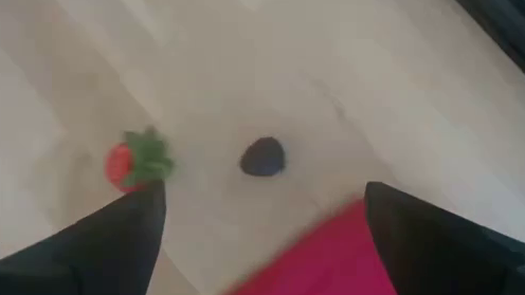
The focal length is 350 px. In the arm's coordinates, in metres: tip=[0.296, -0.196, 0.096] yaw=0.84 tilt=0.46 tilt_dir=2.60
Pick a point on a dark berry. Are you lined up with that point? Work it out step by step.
Dark berry: pixel (263, 157)
Where the gripper would land: (269, 188)
Offset right in the image: about -0.004 m
Offset up in the image: about 0.018 m
Image right, in the arm's axes = (cos(yaw), sin(yaw)) = (cos(0.84), sin(0.84)) = (0.667, 0.745)
Image up, in the arm's axes = (-sin(yaw), cos(yaw)) = (-0.745, 0.667)
Move = offset right * image right + offset up * image up = -0.004 * (0.667, 0.745) + 0.018 * (-0.745, 0.667) = (-0.016, 0.009) m
New position = tip + move = (0.296, -0.196) + (-0.016, 0.009) = (0.280, -0.187) m
Length of the move = sqrt((-0.016)^2 + 0.009^2) = 0.018 m
Lined up (within 0.02 m)? 0.018 < 0.02, so yes
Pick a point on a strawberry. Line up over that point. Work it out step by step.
Strawberry: pixel (132, 161)
Where the gripper would land: (269, 188)
Offset right in the image: about -0.074 m
Offset up in the image: about 0.015 m
Image right, in the arm's axes = (cos(yaw), sin(yaw)) = (cos(0.84), sin(0.84)) = (0.667, 0.745)
Image up, in the arm's axes = (-sin(yaw), cos(yaw)) = (-0.745, 0.667)
Move = offset right * image right + offset up * image up = -0.074 * (0.667, 0.745) + 0.015 * (-0.745, 0.667) = (-0.061, -0.045) m
New position = tip + move = (0.296, -0.196) + (-0.061, -0.045) = (0.235, -0.241) m
Length of the move = sqrt((-0.061)^2 + (-0.045)^2) = 0.076 m
Already lined up (within 0.02 m)? 0.076 >= 0.02, so no
